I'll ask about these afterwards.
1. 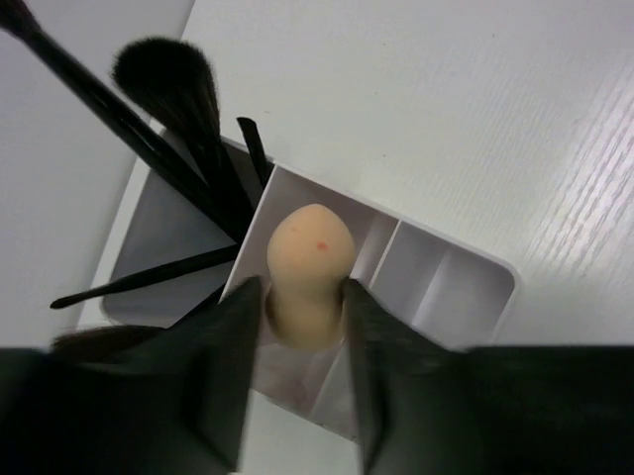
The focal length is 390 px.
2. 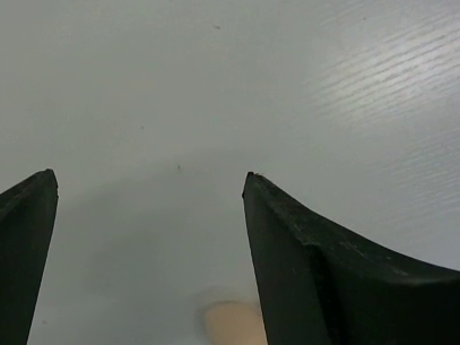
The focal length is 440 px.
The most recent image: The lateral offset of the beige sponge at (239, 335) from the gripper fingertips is 4.9 centimeters to the right.
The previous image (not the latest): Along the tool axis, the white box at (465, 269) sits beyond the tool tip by 4.6 centimeters.
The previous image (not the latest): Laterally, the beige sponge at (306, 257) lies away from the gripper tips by 0.2 centimeters to the right.
